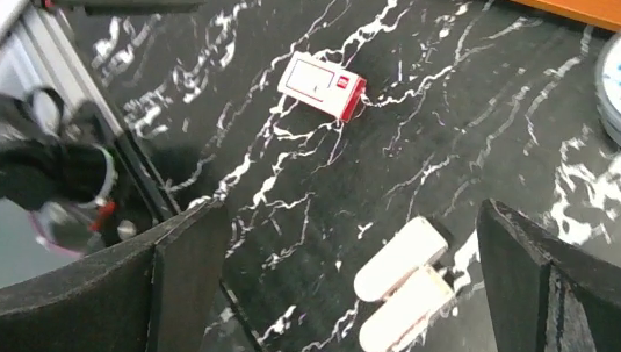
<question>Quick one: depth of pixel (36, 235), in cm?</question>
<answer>about 61.5cm</answer>
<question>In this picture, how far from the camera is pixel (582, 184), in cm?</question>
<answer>about 30.7cm</answer>
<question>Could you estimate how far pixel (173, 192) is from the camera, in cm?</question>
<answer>about 50.9cm</answer>
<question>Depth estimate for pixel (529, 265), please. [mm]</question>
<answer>about 97mm</answer>
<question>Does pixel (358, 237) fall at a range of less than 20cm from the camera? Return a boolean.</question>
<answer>false</answer>
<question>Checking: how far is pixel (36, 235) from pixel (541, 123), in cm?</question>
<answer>about 55.6cm</answer>
